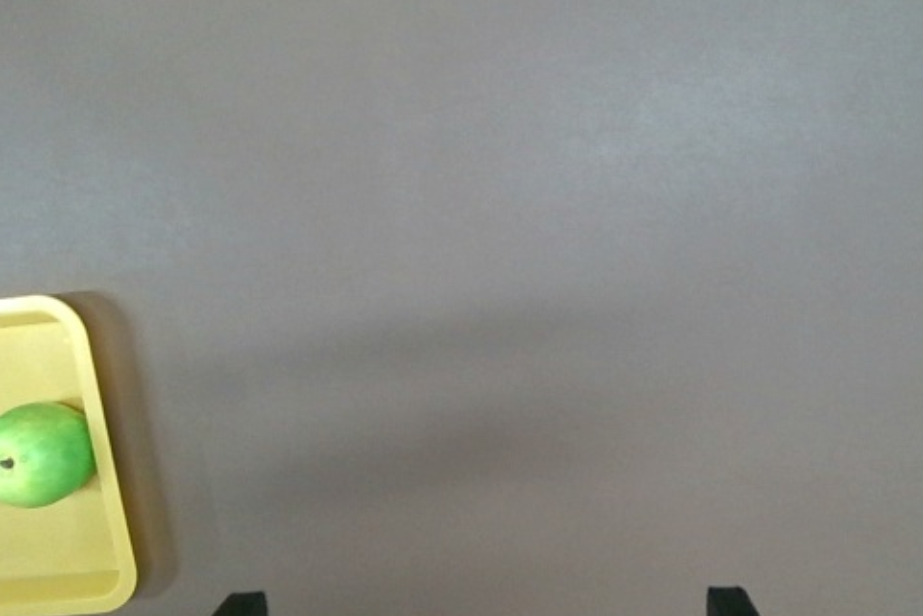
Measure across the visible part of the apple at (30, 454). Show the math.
True size: about 7.6 cm
Edges: (19, 407), (43, 504)
Size in pixels = sqrt((43 - 19)^2 + (504 - 407)^2) = 100 px
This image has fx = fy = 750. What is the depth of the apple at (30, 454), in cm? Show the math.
Depth = focal length * true size / size in pixels = 750 * 7.6 / 100 = 57.0 cm
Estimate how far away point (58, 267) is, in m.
0.589
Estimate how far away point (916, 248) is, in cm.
54.8
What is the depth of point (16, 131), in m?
0.572
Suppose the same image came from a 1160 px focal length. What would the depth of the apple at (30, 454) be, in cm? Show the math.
Depth = focal length * true size / size in pixels = 1160 * 7.6 / 100 = 88.2 cm
